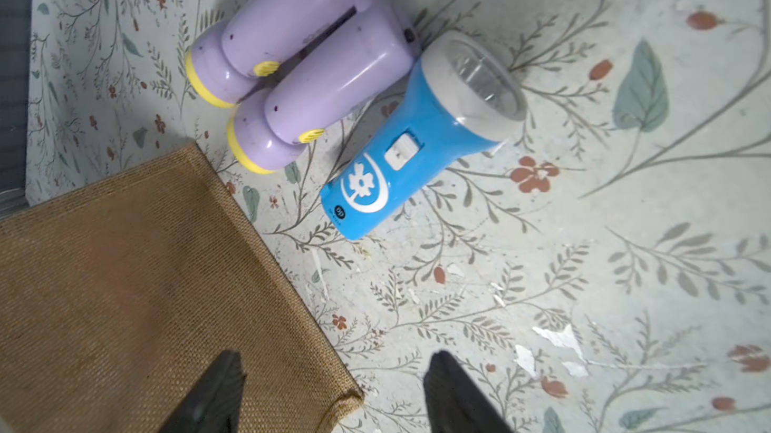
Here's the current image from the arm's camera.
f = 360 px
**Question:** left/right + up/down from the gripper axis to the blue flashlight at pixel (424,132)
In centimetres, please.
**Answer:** right: 3.6cm and up: 3.3cm

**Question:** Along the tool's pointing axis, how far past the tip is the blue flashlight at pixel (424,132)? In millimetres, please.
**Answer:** ~81mm

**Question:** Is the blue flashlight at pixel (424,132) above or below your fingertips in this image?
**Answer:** above

